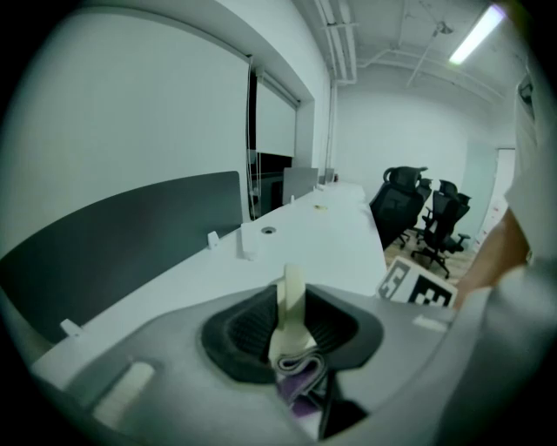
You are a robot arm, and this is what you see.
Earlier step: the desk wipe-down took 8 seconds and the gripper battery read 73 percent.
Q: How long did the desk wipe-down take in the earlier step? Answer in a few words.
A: 8 seconds
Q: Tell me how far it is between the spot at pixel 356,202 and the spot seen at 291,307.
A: 49.6 inches.
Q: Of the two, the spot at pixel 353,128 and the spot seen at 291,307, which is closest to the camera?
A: The spot seen at 291,307.
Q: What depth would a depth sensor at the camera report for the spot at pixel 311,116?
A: 47.8 inches.
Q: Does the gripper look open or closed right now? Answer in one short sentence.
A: The gripper looks closed, with its parts together around a rolled grey and purple item.
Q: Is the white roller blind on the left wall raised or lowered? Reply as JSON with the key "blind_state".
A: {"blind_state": "lowered"}
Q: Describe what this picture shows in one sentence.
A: A wide-angle view from a gripper shows a long white desk with dark dividers, black office chairs to the right, and a rolled grey and purple item at the gripper.
